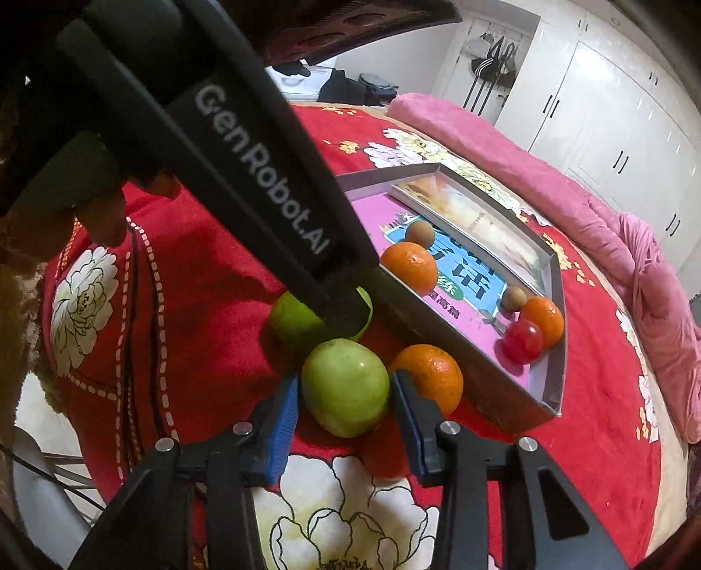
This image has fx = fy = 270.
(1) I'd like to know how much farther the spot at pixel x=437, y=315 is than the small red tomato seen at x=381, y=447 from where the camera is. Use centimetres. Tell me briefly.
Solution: Approximately 2.3 cm.
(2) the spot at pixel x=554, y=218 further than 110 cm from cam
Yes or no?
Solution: no
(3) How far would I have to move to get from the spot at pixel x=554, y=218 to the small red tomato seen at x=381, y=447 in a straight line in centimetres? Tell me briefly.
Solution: My estimate is 75.3 cm.
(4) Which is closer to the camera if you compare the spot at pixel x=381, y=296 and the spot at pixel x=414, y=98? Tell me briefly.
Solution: It's the spot at pixel x=381, y=296.
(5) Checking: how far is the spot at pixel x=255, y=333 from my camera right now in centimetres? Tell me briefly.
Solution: 13.8 cm.
